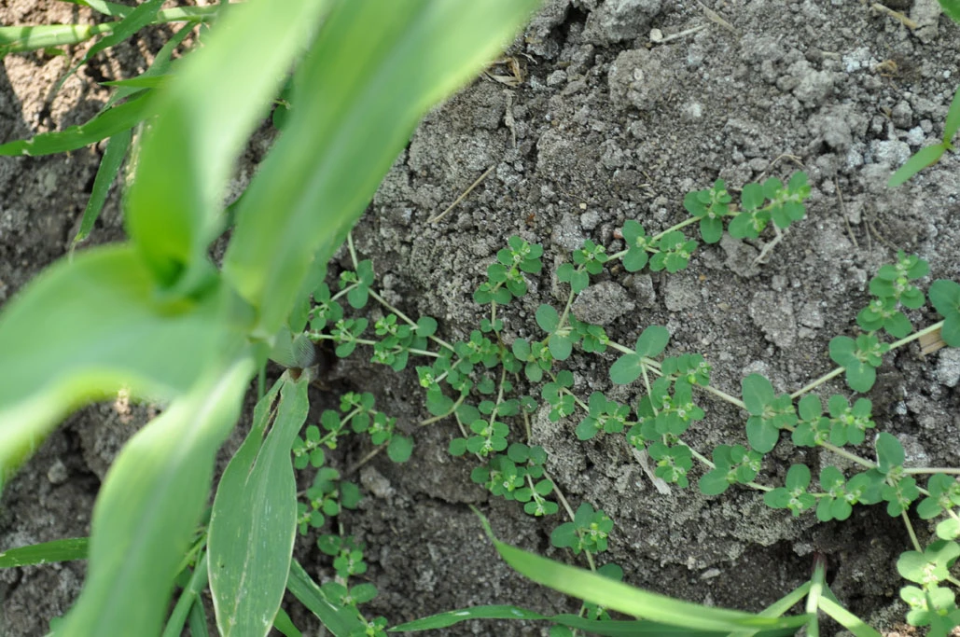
How much does the twig on soil at (845, 213) measure along its longest side? Report lengths in cm. Leave out the unit. -> 2.0
How much does the green leaf cluster at (894, 296) measure along its longest side? Report lengths in cm. Leave out the unit. -> 2.2
The small stone at (602, 303) length? Report lengths in cm. Leave out the unit. -> 1.7
What's the small stone at (602, 303)'s width? Report lengths in cm. Leave out the unit. -> 1.2
What's the z-distance of the small stone at (602, 303) from the camera? Report lengths in cm. Leave out the unit. -> 29.0
How wide must the gripper open to fit around the green leaf cluster at (894, 296)? Report lengths in cm. Leave out the unit. -> 1.5
